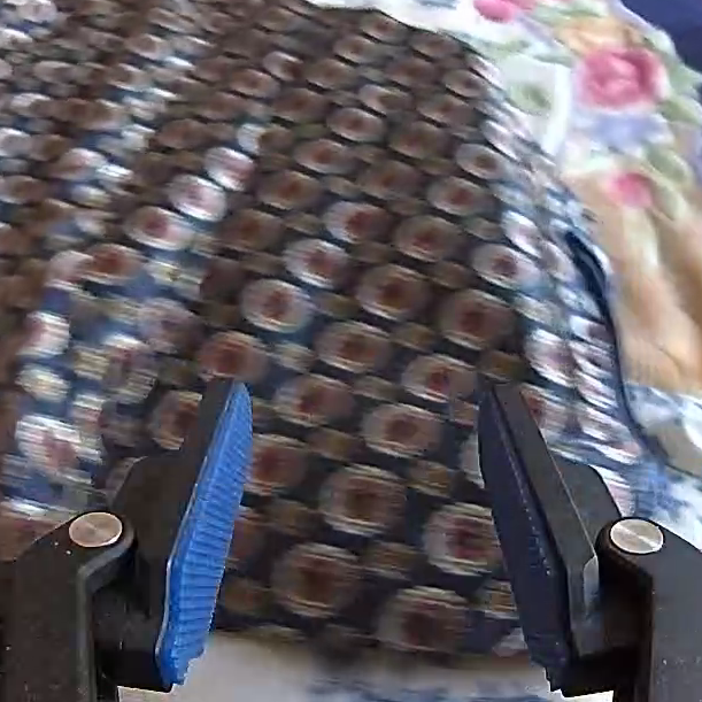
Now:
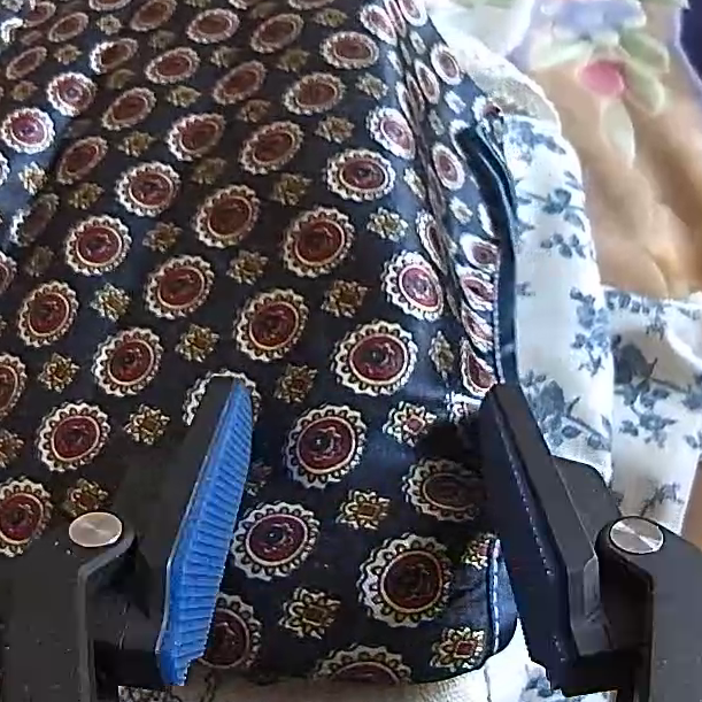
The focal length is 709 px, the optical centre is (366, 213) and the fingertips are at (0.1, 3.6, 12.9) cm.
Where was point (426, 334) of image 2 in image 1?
[560, 396]
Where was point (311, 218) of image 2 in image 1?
[468, 299]
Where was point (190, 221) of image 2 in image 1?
[356, 292]
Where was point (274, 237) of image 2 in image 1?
[434, 312]
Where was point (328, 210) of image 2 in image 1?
[481, 293]
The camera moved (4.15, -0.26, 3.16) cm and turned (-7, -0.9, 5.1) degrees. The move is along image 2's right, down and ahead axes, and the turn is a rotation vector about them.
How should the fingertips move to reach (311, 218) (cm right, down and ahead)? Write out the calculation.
Same point in image 1: (468, 299)
Lens distortion: small
Without the rotation = (468, 299) rotated by (7, 0.9, -5.1) degrees = (482, 202)
Shift in x = 482 - 311 = 171 px
Pixels from centre = 482 - 366 = 116 px
Depth = (focal length × move right - pixels from centre × move ahead) / shift = (709 × 4.15 - 116 × 3.16) / 171 = (2942.35 - 366.56) / 171 = 2575.79 / 171 = 15.1 cm
Right of the camera = (x - centre x) × depth / focal length = (311 - 366) × 15.1 / 709 = -1.2 cm
Down from the camera = (y - centre y) × depth / focal length = (218 - 213) × 15.1 / 709 = 0.1 cm
From the fingertips = (right, down, depth) - fingertips = (-1.2, 0.1, 15.1) - (0.1, 3.6, 12.9) = (-1.3, -3.5, 2.2) cm
If I closed now, would that point be between the fingertips? no
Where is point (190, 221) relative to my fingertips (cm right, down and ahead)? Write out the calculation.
Same point in image 1: (356, 292)
Lens distortion: small
Without the rotation = (356, 292) rotated by (7, 0.9, -5.1) degrees = (370, 205)
Shift in x = 370 - 190 = 180 px
Pixels from centre = 370 - 366 = 4 px
Depth = (focal length × move right - pixels from centre × move ahead) / shift = (709 × 4.15 - 4 × 3.16) / 180 = (2942.35 - 12.64) / 180 = 2929.71 / 180 = 16.3 cm
Right of the camera ≈ -4.2 cm
Down from the camera ≈ 0.2 cm
From the fingertips = (right, down, depth) - fingertips = (-4.2, 0.2, 16.3) - (0.1, 3.6, 12.9) = (-4.3, -3.4, 3.4) cm
If I closed now, would that point be between the fingertips? no
